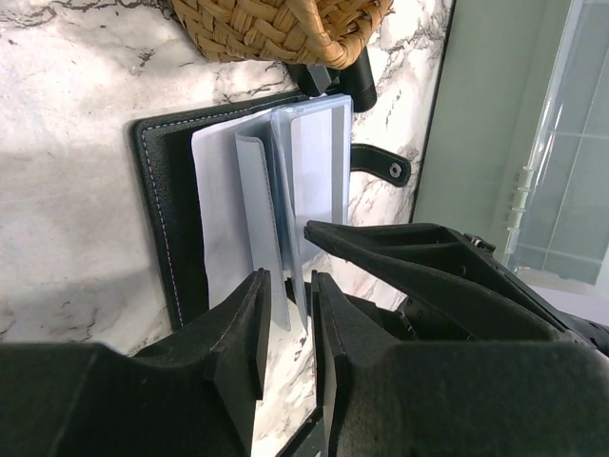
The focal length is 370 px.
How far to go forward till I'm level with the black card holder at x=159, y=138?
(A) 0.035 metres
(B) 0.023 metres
(A) 0.035 metres
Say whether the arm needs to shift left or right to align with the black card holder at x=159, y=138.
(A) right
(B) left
(B) left
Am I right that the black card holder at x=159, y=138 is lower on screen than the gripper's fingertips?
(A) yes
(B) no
(B) no
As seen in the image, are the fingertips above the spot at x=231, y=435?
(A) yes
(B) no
(A) yes
